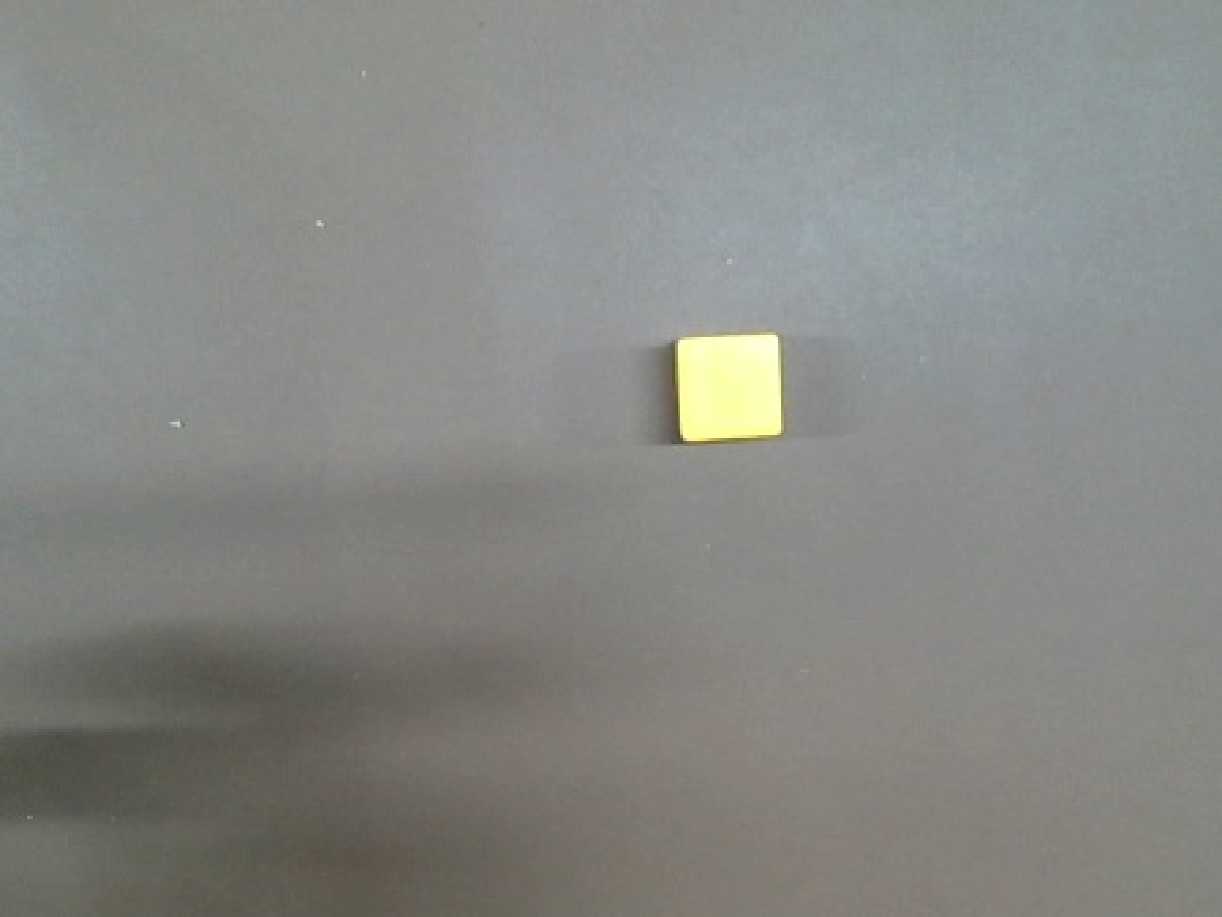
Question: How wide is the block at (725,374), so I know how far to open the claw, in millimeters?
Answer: 50 millimeters

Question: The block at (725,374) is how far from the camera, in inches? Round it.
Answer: 20 inches

